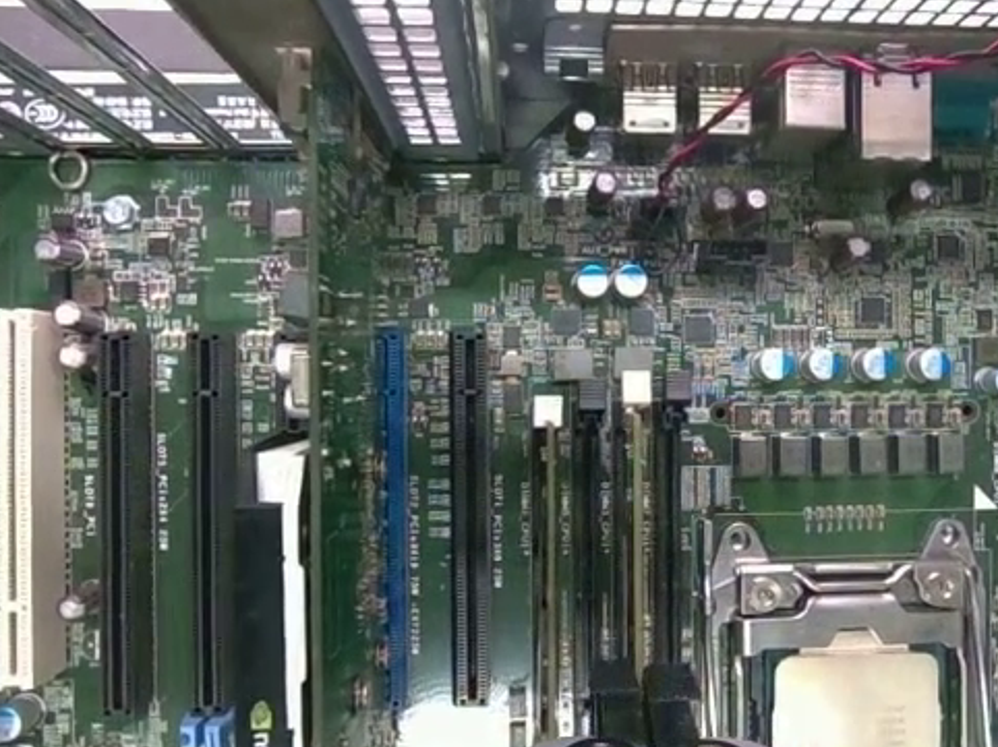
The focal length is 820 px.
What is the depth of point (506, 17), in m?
0.167
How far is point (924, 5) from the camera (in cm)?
16.6
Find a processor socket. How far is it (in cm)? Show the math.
Pixel: (852, 675)
Edges: (698, 652), (990, 660)
Span in pixels = √((990 − 698)² + (660 − 652)²) = 292 px
Actual span ≈ 7.5 cm
Depth = focal length × actual span / span in pixels = 820 × 7.5 / 292 = 21.1 cm
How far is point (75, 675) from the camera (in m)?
0.196
